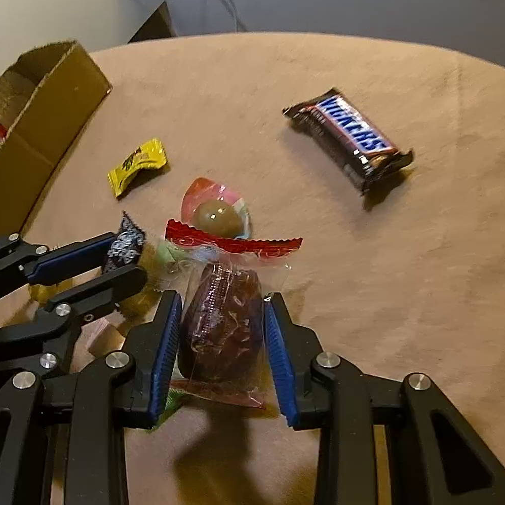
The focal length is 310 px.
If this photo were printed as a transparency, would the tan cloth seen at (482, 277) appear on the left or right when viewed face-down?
left

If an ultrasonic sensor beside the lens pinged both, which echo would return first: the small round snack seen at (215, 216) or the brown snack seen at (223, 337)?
the brown snack

